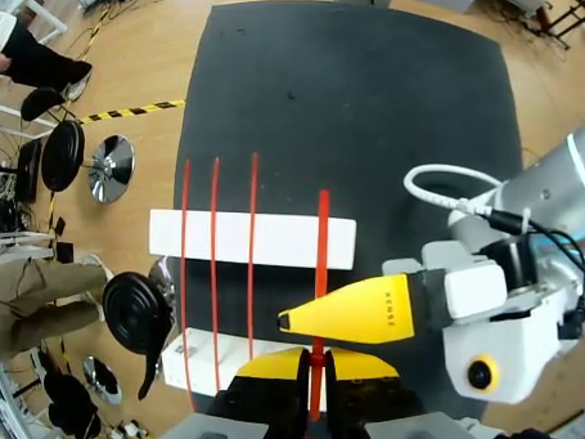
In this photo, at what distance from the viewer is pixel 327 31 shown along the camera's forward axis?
1.449 ft

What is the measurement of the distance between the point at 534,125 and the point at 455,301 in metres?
1.926

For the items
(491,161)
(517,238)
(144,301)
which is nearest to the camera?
(517,238)

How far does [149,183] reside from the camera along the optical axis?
126.9cm

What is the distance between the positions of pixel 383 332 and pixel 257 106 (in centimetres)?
43.7

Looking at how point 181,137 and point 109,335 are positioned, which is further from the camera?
point 109,335

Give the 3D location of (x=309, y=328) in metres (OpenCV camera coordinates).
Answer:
(0.006, 0.044, 0.103)

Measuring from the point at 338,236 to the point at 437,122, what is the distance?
12.04 inches

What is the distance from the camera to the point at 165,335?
0.847 metres

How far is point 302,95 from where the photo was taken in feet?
1.454

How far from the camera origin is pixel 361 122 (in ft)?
1.436

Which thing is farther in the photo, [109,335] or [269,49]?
[109,335]

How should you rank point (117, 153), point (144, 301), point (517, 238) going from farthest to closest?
point (117, 153) > point (144, 301) > point (517, 238)

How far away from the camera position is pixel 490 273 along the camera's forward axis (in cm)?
9.7

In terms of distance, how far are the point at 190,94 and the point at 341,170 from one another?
0.317m

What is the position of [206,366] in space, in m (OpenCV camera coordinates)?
(-0.130, 0.210, 0.342)

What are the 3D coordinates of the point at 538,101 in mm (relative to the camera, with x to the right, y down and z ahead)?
(1635, -854, 1152)

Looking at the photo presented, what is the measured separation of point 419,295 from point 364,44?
1.675 ft

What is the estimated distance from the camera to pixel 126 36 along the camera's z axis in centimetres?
129.7

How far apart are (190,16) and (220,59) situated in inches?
53.69

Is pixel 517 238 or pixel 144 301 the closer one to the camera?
pixel 517 238

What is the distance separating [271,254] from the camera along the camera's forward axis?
335 millimetres

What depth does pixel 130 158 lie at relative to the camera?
126.5cm
